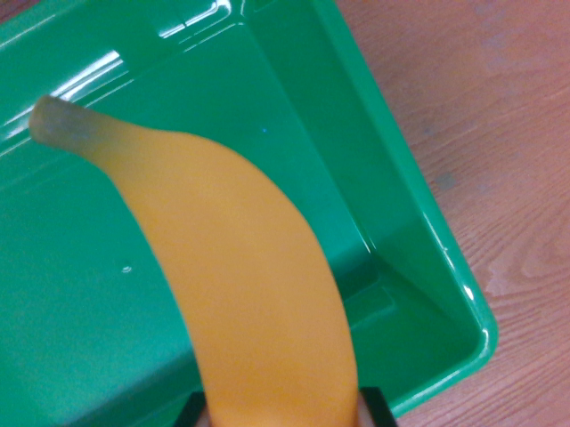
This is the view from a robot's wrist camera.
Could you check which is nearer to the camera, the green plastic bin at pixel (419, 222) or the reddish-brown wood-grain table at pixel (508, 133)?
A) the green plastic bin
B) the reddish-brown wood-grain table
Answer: A
